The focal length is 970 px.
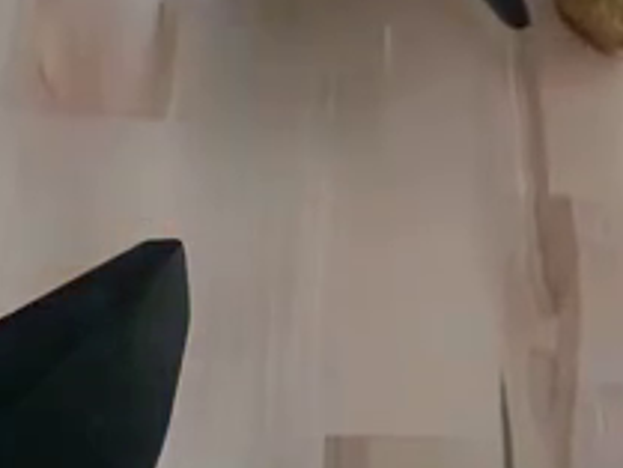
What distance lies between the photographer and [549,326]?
9.87 inches

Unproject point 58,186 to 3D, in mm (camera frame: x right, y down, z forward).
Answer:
(-63, -13, 255)

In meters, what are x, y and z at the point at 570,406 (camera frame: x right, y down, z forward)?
(0.066, 0.043, 0.244)

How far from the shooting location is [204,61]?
0.27 meters

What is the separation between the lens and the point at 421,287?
0.25 m

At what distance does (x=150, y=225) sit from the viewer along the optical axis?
253mm

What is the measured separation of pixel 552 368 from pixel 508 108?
0.243ft

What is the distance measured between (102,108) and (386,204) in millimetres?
79

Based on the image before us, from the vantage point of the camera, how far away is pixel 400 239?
0.26 metres

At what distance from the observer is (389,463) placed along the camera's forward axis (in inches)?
9.34

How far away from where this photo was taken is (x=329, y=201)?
0.848ft

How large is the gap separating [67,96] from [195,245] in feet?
0.18

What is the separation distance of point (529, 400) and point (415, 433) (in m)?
0.03

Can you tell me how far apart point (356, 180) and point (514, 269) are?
0.05 m

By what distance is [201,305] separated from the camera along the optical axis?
0.25 m

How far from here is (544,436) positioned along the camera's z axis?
241 mm

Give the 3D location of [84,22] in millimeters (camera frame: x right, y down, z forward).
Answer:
(-61, -58, 272)

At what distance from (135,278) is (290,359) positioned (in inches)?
5.89
